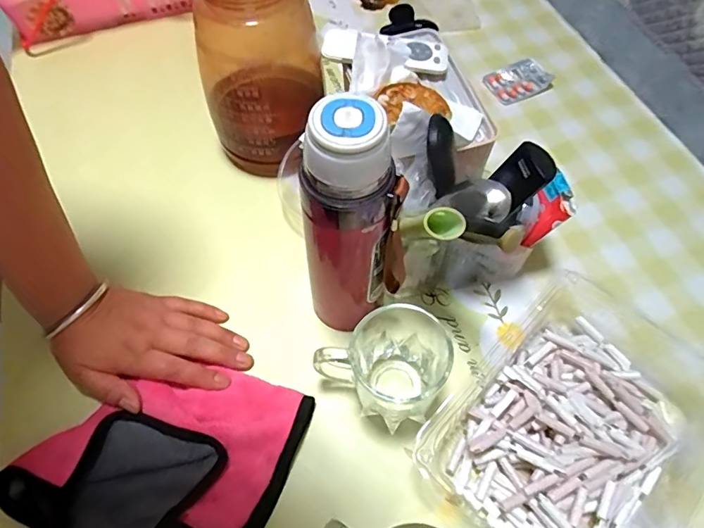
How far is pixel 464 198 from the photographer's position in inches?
15.36

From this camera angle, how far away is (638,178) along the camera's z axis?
1.772 feet

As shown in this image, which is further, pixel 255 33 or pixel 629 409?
pixel 255 33

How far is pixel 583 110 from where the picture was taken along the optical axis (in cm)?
60.4

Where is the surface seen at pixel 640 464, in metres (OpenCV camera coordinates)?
(0.225, 0.156, 0.372)

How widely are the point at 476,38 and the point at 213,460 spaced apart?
0.630 meters

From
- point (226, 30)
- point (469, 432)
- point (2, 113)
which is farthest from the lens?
point (226, 30)

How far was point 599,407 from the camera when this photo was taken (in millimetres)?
393

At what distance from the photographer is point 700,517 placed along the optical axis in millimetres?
363

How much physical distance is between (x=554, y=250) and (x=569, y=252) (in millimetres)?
16

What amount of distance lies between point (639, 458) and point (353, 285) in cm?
26.5

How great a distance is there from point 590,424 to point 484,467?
9.2cm

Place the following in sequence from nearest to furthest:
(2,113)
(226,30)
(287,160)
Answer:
(2,113), (226,30), (287,160)

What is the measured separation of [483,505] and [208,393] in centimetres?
24.0

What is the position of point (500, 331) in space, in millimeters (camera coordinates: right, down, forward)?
(138, 63, 445)

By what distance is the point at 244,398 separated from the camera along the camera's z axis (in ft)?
1.334

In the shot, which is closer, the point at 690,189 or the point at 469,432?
the point at 469,432

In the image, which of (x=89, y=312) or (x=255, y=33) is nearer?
(x=89, y=312)

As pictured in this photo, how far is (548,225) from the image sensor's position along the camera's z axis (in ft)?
1.390

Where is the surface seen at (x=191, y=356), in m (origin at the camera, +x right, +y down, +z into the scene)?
(-0.137, 0.079, 0.406)

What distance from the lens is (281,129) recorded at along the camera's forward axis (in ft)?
1.599

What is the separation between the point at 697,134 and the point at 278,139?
88.7 centimetres

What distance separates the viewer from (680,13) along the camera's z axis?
3.153ft
